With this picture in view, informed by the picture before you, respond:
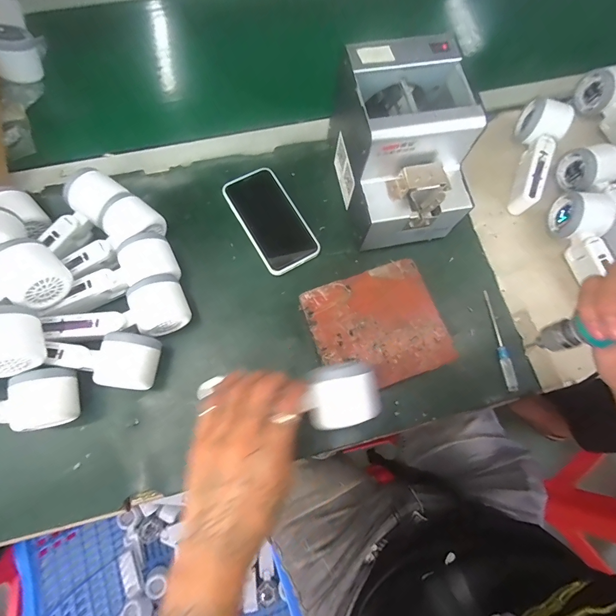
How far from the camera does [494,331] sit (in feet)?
1.46

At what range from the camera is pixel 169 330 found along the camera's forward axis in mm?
409

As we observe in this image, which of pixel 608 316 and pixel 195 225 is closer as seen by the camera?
pixel 608 316

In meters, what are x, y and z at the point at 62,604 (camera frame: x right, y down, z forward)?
(-0.487, 0.587, 0.704)

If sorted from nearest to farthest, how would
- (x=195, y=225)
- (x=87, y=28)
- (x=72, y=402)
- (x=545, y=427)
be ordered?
(x=72, y=402) → (x=195, y=225) → (x=87, y=28) → (x=545, y=427)

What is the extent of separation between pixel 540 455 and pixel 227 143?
1191mm

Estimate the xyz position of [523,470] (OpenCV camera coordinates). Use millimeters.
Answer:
(325, 246, 537)

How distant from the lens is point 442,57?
390mm

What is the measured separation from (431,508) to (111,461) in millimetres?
419

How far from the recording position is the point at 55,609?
0.68 meters

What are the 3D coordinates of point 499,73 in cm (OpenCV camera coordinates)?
(51.3, -63.1, 95.4)

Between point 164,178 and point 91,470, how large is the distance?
1.213 feet

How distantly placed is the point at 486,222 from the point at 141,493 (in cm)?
54.3

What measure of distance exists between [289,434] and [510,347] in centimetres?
31.0

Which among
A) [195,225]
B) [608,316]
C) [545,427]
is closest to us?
[608,316]

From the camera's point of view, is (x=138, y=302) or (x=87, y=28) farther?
(x=87, y=28)

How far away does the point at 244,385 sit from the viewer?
1.026 feet

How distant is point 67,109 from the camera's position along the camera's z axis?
934mm

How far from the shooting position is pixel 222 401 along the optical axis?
309mm

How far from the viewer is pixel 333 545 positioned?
496 millimetres

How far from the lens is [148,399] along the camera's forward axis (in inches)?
16.06

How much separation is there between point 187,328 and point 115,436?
142 millimetres

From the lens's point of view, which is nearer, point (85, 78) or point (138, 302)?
point (138, 302)
